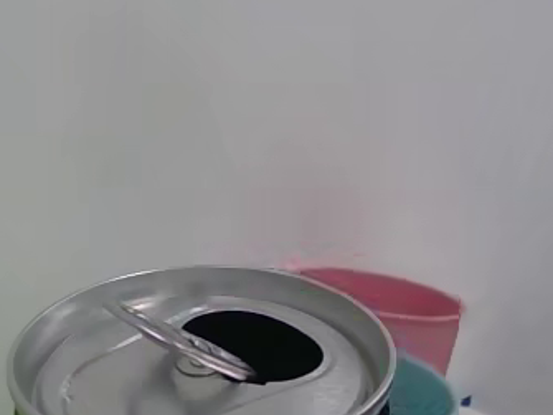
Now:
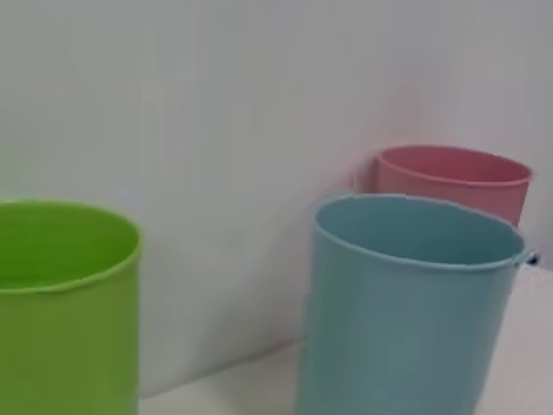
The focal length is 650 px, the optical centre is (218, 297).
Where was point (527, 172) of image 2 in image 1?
[457, 307]
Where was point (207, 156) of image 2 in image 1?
[68, 258]
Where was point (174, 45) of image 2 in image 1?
[27, 116]
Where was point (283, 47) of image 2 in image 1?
[175, 137]
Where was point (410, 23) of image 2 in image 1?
[331, 130]
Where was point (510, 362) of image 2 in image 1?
out of view
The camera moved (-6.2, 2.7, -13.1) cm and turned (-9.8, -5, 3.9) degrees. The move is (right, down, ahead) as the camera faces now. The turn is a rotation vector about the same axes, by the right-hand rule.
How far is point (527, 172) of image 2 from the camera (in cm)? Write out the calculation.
In image 1: (457, 307)
Lens distortion: small
With the camera's turn undone = (457, 307) rotated by (9.8, 5, -3.9) degrees = (524, 174)
Disparity in x = 524 - 527 = -3 px, too small to triangulate
Depth ~ 71.2 cm
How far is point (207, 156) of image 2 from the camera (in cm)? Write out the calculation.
In image 1: (68, 258)
Lens distortion: small
With the camera's turn undone = (68, 258) rotated by (9.8, 5, -3.9) degrees = (118, 154)
Disparity in x = 118 - 207 = -89 px
Pixels from centre = 118 - 218 = -100 px
Depth = (focal length * move right - pixels from centre * move ahead) / disparity = (650 * (-6.2) - (-100) * (-13.1)) / (-89) = (-4030 - 1310) / (-89) = -5340 / (-89) = 60.0 cm
